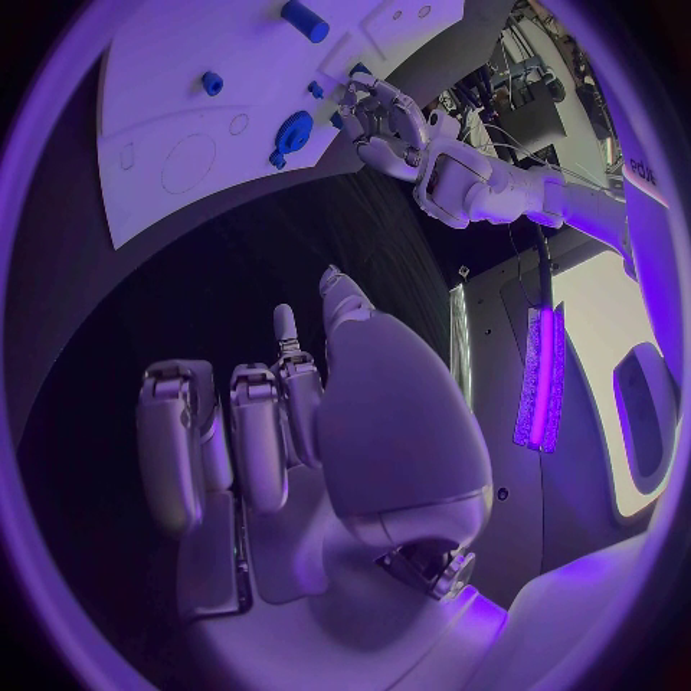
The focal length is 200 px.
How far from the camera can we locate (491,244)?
2240mm

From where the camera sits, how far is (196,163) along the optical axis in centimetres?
13.6

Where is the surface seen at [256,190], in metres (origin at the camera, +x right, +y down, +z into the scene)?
(-0.160, -0.238, 0.309)

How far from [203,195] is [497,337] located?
7.881 ft

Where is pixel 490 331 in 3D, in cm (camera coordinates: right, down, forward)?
(169.9, -12.1, 181.6)

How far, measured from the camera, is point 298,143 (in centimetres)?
22.1

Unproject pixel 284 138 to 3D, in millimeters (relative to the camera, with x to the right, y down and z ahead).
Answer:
(-77, -227, 203)

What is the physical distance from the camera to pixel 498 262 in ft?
7.527

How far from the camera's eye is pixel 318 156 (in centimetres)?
34.6

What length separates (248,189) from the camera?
28.2cm

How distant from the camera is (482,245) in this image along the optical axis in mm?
2321

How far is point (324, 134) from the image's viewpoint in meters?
0.281

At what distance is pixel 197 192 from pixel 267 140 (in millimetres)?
106

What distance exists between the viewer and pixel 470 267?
257.4 cm
